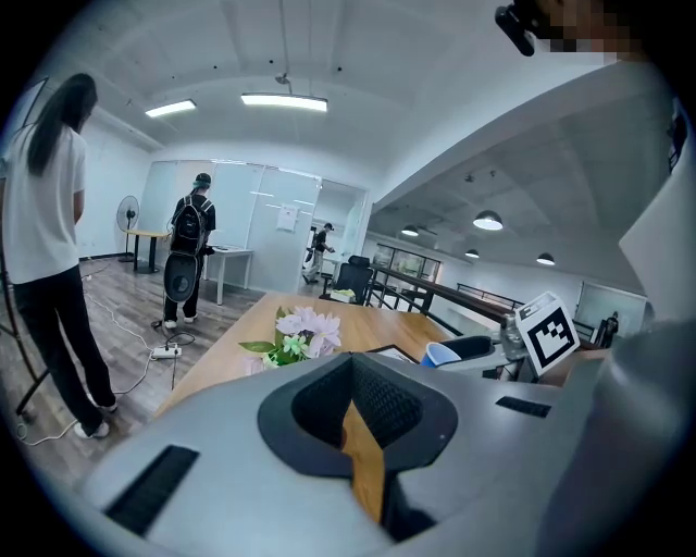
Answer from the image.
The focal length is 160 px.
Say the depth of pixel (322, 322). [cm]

29.7 centimetres

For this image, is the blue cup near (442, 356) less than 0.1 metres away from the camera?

No

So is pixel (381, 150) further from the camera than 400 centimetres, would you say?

No

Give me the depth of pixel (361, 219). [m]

3.073 metres

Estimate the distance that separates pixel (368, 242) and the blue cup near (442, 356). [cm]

597.7 centimetres

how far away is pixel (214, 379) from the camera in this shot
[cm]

26.0 centimetres

